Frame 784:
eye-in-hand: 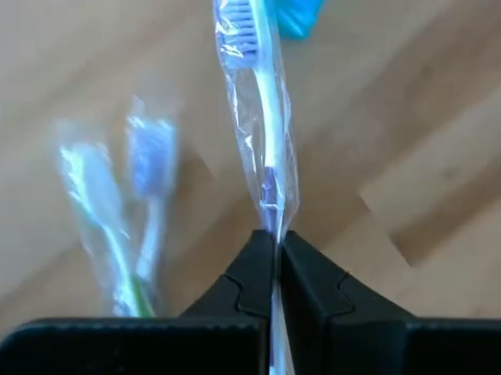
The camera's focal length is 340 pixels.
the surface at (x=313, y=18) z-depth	148mm
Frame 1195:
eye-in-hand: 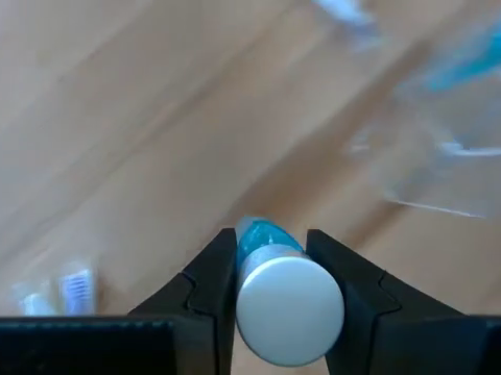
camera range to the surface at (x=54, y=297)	221mm
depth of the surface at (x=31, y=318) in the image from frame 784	141mm
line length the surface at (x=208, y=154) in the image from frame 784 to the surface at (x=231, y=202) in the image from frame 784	24mm
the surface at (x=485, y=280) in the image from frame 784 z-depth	162mm
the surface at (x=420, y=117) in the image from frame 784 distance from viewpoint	160mm
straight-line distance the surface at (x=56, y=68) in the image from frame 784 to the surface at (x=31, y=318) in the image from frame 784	109mm
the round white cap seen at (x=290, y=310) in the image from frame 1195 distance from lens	68mm
